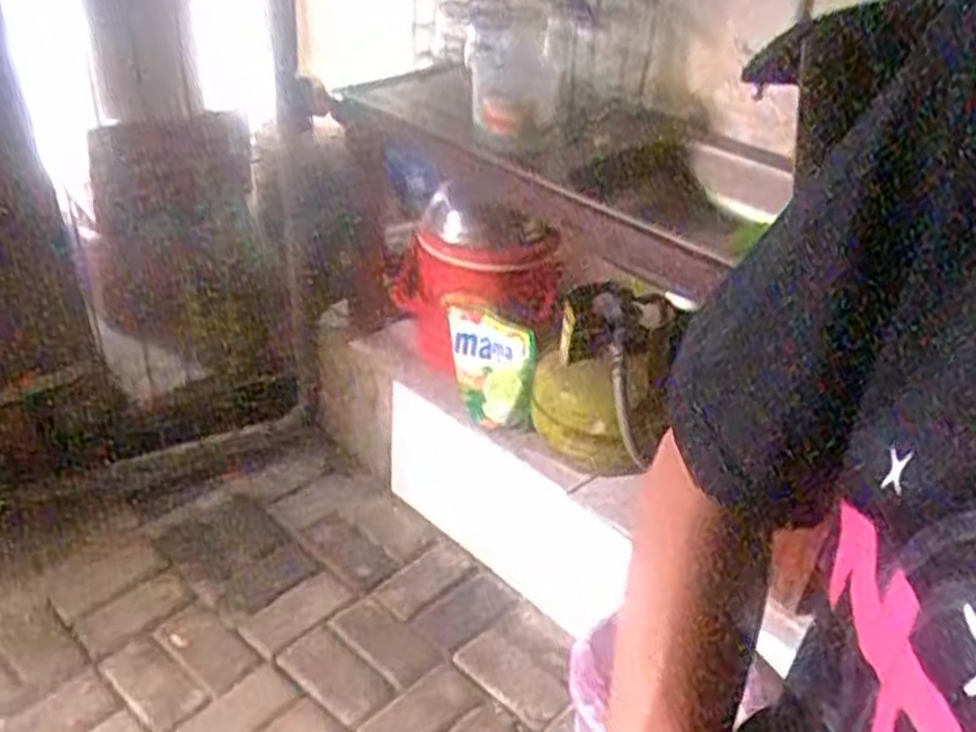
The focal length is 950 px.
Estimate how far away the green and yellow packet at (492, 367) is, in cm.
178.3
